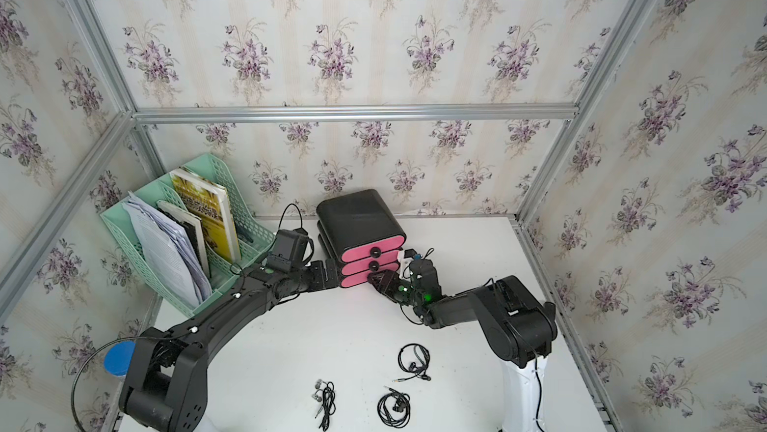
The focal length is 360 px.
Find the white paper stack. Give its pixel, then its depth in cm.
(161, 241), 85.1 cm
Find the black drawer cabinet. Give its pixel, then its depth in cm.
(346, 220), 99.8 cm
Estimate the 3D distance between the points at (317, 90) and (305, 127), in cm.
11.2
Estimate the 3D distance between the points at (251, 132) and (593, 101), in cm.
91.2
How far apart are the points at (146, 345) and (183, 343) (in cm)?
4.2
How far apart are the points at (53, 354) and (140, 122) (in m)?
0.602
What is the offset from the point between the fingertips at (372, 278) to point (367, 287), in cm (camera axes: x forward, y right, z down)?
1.2, -1.3, 2.7
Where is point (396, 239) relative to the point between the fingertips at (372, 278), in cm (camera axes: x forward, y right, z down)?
-7.7, 5.9, -10.9
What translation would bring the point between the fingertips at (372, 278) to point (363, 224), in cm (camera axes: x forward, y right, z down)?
-3.9, -2.8, -15.1
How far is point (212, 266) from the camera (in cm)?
108.0
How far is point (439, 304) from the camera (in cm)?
77.2
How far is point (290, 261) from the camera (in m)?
0.682
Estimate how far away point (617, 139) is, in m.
0.867
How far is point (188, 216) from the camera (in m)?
0.939
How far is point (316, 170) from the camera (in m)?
1.139
